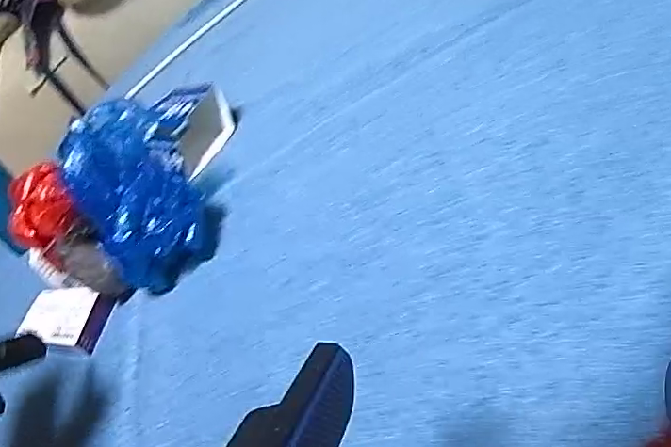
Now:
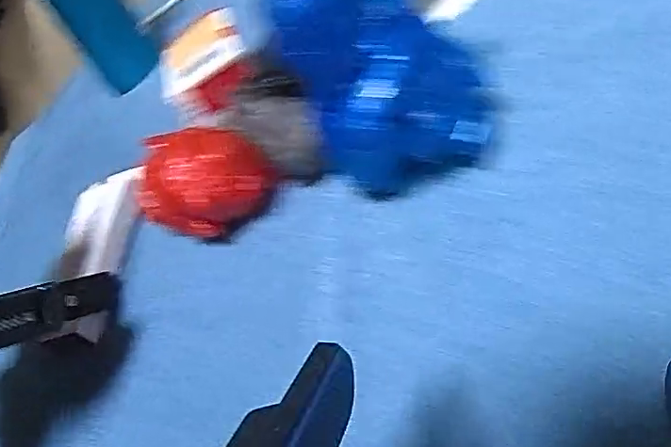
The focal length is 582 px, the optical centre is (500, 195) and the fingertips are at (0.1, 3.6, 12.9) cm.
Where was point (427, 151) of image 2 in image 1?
[168, 258]
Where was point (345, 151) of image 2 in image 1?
[127, 269]
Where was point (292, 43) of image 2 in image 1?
[83, 203]
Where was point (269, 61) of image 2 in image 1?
[77, 218]
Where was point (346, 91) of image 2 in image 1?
[110, 230]
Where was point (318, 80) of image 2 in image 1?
[101, 225]
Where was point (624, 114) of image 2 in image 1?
[292, 205]
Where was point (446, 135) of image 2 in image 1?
[176, 244]
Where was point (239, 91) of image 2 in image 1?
[66, 240]
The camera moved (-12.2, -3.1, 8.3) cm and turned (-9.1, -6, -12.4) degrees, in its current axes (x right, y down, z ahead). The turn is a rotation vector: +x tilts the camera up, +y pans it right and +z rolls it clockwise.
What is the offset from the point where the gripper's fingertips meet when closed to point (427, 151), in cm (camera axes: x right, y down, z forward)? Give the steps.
Same point in image 1: (168, 258)
Lens distortion: too large to triangulate
Estimated depth ≈ 21.4 cm
Right of the camera = (x - centre x) · depth / focal length = (427 - 500) · 21.4 / 582 = -2.7 cm
Down from the camera = (y - centre y) · depth / focal length = (151 - 195) · 21.4 / 582 = -1.6 cm
Offset = (right, down, depth) - fingertips = (-2.7, -1.6, 21.4) - (0.1, 3.6, 12.9) = (-2.8, -5.2, 8.5) cm
Between the fingers? no
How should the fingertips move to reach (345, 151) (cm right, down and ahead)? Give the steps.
Same point in image 1: (127, 269)
Lens distortion: too large to triangulate
Estimated depth ≈ 21.0 cm
Right of the camera ≈ -5.8 cm
Down from the camera ≈ -1.7 cm
Offset = (right, down, depth) - fingertips = (-5.8, -1.7, 21.0) - (0.1, 3.6, 12.9) = (-5.9, -5.3, 8.1) cm
Between the fingers? no
